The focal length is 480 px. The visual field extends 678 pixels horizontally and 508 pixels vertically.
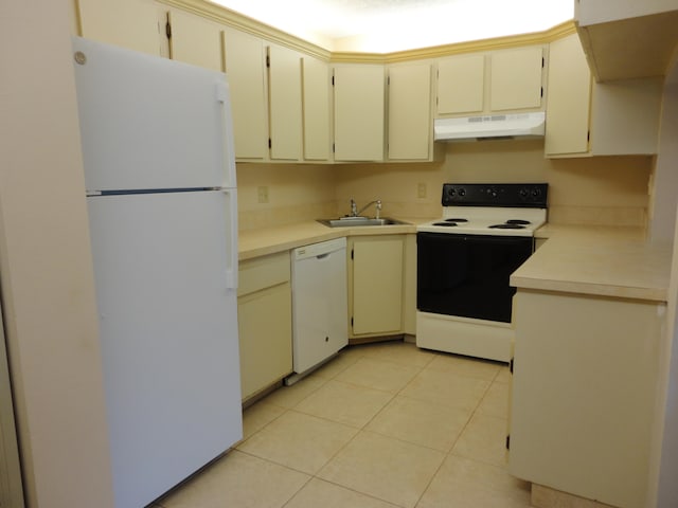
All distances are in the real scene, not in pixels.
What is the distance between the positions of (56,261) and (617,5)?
5.57 feet

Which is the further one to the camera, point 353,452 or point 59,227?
point 353,452

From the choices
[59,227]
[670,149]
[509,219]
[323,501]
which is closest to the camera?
[59,227]

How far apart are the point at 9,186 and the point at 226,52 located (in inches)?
65.3

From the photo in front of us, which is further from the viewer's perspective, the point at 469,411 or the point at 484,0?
the point at 484,0

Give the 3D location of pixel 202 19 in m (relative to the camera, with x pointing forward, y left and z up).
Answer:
(2.36, 0.67, 1.16)

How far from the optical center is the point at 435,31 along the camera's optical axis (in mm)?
3432

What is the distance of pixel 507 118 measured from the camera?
306 cm

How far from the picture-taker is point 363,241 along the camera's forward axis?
318 cm

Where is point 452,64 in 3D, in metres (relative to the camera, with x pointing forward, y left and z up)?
(3.19, -0.76, 1.28)

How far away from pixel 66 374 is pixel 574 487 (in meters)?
1.67

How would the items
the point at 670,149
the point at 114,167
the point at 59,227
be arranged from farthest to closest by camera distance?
the point at 670,149 → the point at 114,167 → the point at 59,227

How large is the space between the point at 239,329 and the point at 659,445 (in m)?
1.68

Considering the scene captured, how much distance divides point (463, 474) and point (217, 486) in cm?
100

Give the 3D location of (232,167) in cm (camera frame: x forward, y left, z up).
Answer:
(188, 42, 34)

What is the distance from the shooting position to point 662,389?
1.36m

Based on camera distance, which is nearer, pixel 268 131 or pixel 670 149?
pixel 670 149

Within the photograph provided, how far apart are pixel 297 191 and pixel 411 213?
93 centimetres

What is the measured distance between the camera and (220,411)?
6.53ft

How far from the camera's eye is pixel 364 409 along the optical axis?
2.50 metres

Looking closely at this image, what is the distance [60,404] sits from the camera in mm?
1254

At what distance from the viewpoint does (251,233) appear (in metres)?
2.93

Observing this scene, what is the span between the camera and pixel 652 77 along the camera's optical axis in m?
2.29
